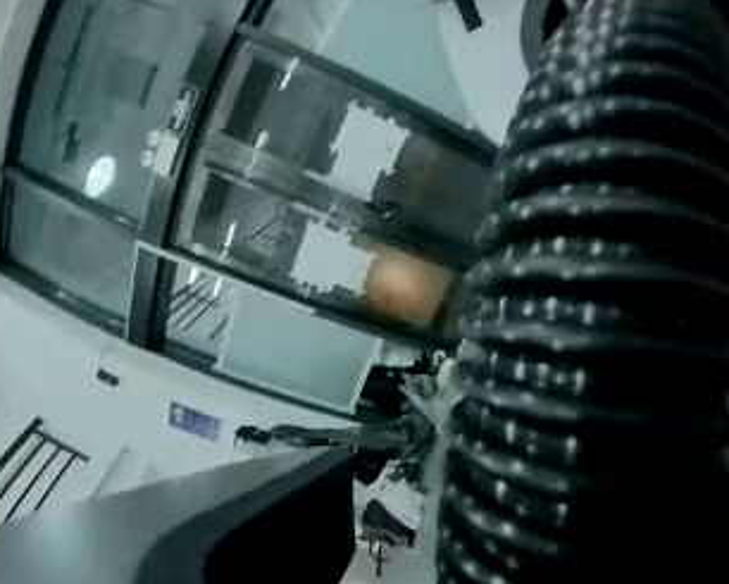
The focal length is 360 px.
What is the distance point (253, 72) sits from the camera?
8.443 ft

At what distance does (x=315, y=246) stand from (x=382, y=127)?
1.074m

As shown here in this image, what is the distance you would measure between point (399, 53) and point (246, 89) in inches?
46.03

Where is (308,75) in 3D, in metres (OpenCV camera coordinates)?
(-0.497, -1.586, 2.556)

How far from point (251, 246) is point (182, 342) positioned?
1.253m

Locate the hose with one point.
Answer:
(608, 384)

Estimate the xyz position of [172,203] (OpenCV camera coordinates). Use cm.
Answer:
(-155.9, -67.3, 292.0)

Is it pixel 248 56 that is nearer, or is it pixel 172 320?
pixel 248 56

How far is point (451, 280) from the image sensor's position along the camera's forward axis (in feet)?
10.023

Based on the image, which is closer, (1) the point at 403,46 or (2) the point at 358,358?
(1) the point at 403,46

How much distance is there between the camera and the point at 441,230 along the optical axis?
9.528 feet

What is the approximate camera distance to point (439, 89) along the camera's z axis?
251.0 centimetres

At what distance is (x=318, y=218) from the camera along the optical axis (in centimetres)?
294.1

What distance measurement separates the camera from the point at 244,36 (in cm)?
245.3

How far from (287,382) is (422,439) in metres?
1.378

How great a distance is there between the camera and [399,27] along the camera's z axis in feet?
7.772

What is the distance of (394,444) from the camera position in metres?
3.024
